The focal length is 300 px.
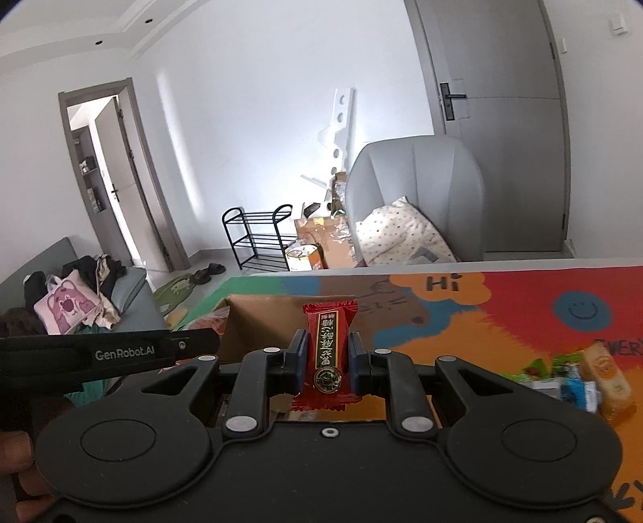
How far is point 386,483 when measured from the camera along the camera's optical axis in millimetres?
41

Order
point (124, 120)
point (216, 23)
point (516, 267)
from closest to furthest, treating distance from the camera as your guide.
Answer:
point (516, 267) → point (216, 23) → point (124, 120)

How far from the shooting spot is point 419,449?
0.161 ft

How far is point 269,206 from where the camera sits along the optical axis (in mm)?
2320

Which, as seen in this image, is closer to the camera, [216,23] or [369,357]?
[369,357]

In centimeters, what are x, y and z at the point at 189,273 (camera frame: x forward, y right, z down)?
(265.8, -134.3, 7.2)

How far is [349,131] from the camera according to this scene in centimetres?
176.3

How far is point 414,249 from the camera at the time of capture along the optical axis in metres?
0.931

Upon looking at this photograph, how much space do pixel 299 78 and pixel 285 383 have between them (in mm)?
2097

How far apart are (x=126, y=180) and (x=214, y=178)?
3.664ft

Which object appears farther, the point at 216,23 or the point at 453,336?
the point at 216,23

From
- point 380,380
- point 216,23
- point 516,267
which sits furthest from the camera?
point 216,23

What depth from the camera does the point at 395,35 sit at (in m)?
1.387

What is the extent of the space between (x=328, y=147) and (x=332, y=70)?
20.85 inches

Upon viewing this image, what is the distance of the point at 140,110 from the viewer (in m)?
2.241

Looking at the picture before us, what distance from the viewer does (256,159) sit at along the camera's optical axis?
2.159 m

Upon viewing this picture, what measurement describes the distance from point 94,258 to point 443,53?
2.513m

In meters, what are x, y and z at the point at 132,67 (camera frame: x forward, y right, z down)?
(2.007, -1.978, -1.984)

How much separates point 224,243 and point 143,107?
1.683 m

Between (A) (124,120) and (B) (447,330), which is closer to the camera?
(B) (447,330)

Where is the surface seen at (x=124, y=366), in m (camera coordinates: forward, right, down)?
(0.093, -0.081, 0.039)

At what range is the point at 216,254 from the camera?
281.1cm

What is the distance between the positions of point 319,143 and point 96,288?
66.95 inches
